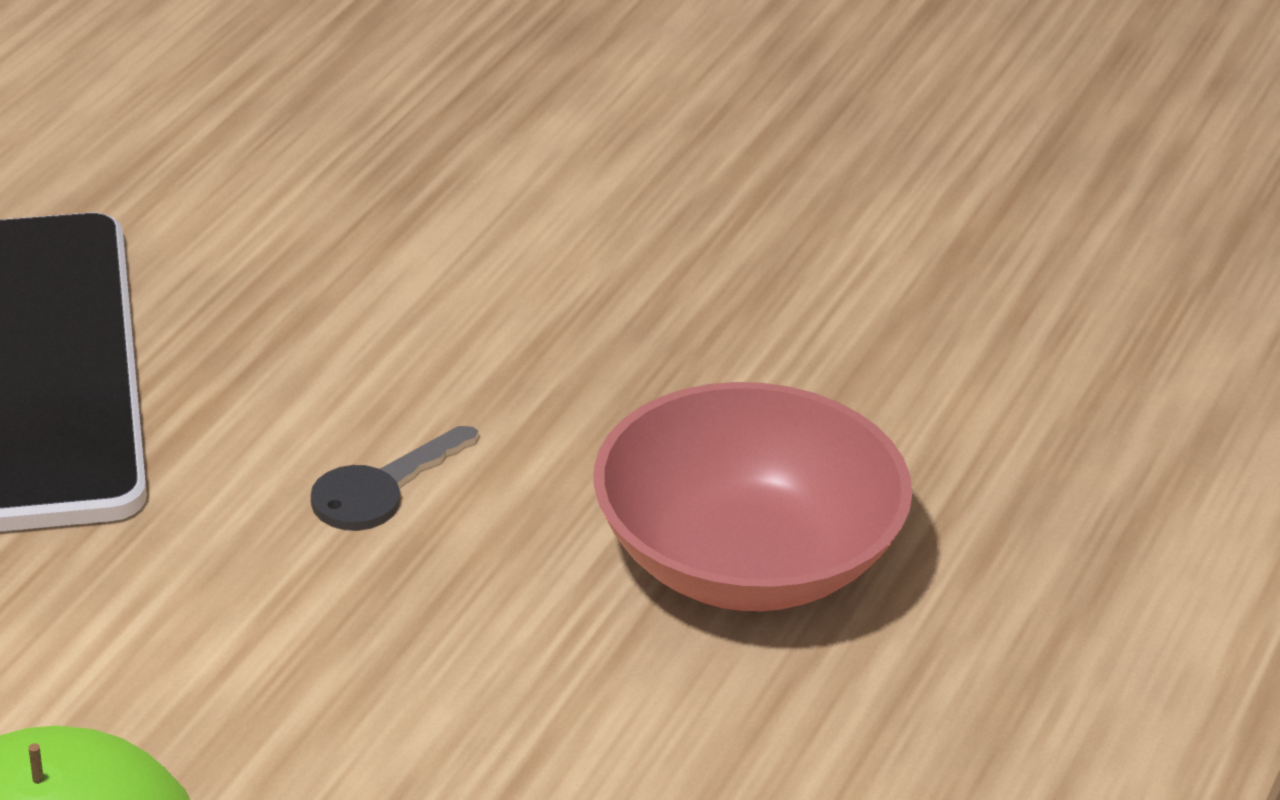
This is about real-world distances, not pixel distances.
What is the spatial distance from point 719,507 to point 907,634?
0.069 meters

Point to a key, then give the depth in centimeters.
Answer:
[377,487], 84.4 centimeters

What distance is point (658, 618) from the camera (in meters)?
0.810

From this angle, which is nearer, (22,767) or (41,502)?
(22,767)

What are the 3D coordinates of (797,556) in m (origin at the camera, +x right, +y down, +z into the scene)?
(0.044, 0.044, 0.826)

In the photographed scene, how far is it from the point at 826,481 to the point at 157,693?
19.7 cm

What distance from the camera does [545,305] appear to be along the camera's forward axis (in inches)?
36.24

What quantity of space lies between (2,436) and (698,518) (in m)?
0.200

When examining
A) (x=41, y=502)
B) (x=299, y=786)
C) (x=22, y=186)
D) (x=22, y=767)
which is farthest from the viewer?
(x=22, y=186)

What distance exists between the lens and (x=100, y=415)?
0.857m

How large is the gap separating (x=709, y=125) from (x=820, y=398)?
0.188 meters

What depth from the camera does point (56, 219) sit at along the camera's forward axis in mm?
933

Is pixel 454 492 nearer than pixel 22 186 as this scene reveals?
Yes

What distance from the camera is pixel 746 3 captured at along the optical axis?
1.068 m

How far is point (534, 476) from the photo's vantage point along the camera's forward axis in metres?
0.855

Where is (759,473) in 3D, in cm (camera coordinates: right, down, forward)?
(3.4, 2.1, 84.8)

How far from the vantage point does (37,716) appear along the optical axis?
772mm

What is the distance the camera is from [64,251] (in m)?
0.920
